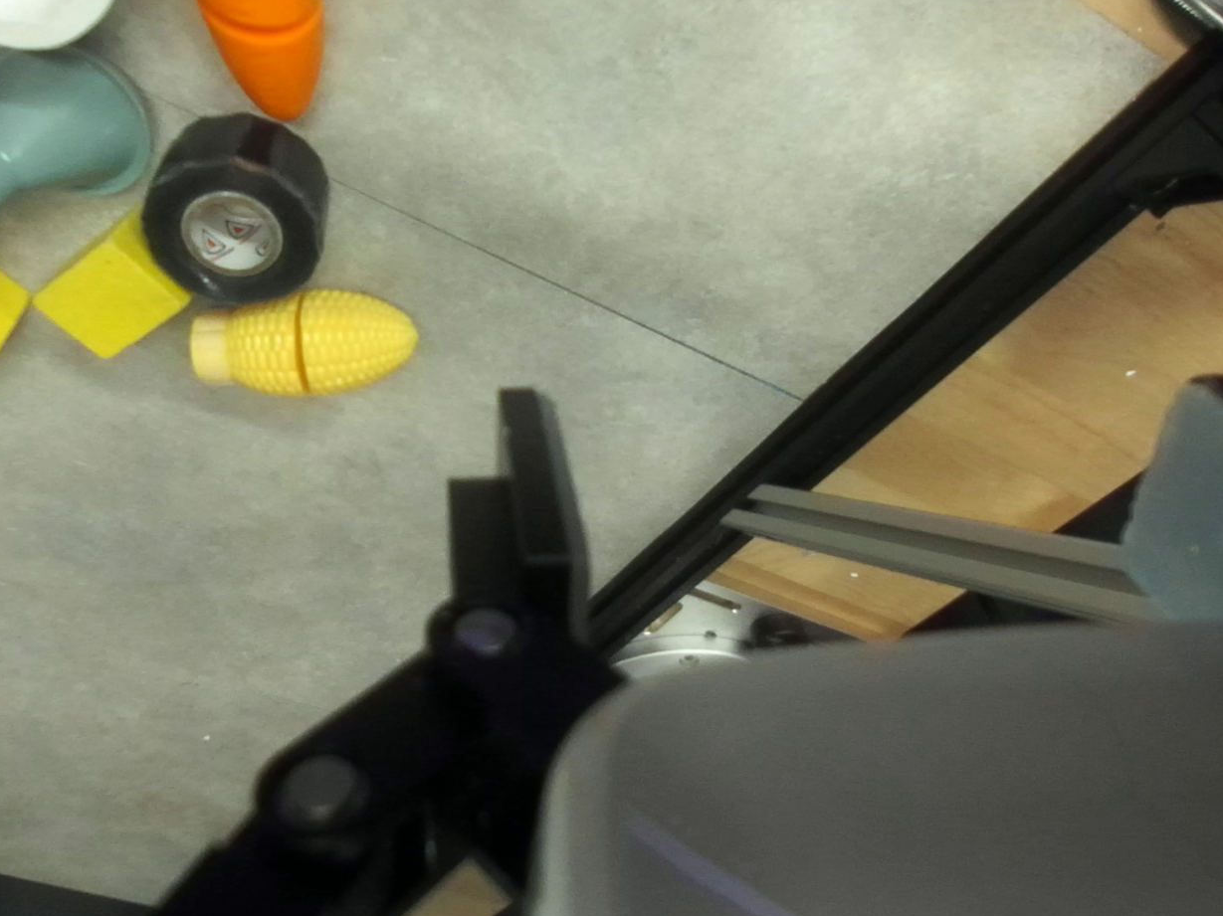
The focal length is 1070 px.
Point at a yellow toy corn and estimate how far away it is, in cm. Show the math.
Location: (305, 344)
Opposite edges: (190, 342), (417, 342)
Apparent size = 417 − 190 = 227 px
True size ≈ 7.9 cm
Distance from the camera = focal length × true size ÷ apparent size = 1070 × 7.9 ÷ 227 = 37.2 cm
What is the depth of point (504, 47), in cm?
32.2
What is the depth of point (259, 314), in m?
0.363
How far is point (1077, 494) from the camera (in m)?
0.441
